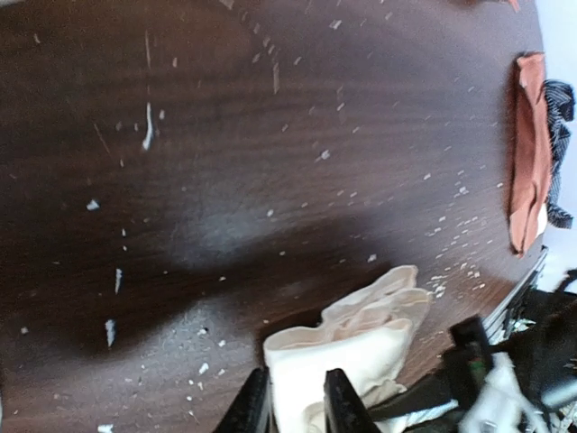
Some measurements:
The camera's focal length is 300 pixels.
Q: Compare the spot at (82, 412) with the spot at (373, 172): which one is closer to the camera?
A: In this photo, of the spot at (82, 412) and the spot at (373, 172), the one closer to the camera is the spot at (82, 412).
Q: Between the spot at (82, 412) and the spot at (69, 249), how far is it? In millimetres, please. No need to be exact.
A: The spot at (69, 249) and the spot at (82, 412) sit about 77 mm from each other.
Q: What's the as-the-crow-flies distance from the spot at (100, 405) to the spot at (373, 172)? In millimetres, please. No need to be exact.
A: The distance of the spot at (100, 405) from the spot at (373, 172) is about 183 mm.
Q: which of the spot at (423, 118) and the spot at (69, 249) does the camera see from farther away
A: Measured from the camera, the farther of the spot at (423, 118) and the spot at (69, 249) is the spot at (423, 118).
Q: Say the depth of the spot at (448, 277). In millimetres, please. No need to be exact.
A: The distance from the camera to the spot at (448, 277) is 243 mm.
